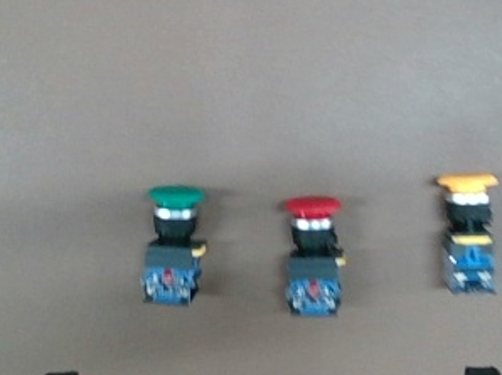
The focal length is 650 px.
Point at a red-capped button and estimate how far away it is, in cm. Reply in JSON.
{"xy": [314, 207], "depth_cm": 43.6}
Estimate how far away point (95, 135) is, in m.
0.471
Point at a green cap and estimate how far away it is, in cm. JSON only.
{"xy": [179, 199], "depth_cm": 44.2}
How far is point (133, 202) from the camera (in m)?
0.470
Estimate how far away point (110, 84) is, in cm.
46.9
